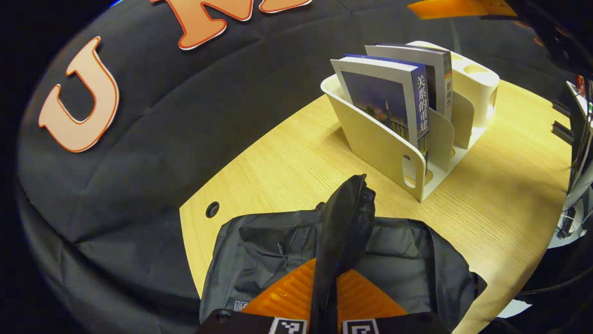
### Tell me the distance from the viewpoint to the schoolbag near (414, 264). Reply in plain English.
The estimated depth of the schoolbag near (414, 264) from the camera is 0.234 metres.

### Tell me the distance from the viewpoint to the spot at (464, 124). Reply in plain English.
The estimated depth of the spot at (464, 124) from the camera is 0.296 metres.

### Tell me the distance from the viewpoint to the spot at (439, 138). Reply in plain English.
The estimated depth of the spot at (439, 138) from the camera is 0.286 metres.

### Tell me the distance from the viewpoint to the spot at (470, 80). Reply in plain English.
The estimated depth of the spot at (470, 80) from the camera is 0.273 metres.

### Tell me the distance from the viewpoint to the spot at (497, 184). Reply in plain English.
The estimated depth of the spot at (497, 184) from the camera is 0.255 metres.

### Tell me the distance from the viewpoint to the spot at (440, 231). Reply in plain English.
The estimated depth of the spot at (440, 231) from the camera is 0.264 metres.

